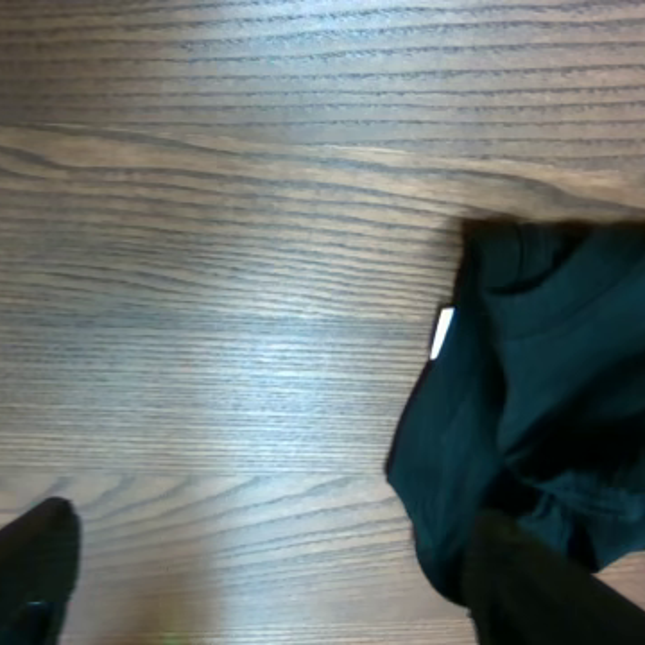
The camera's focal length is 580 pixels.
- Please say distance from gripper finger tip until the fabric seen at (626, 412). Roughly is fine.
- 26 centimetres
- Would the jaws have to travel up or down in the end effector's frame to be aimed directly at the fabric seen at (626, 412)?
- down
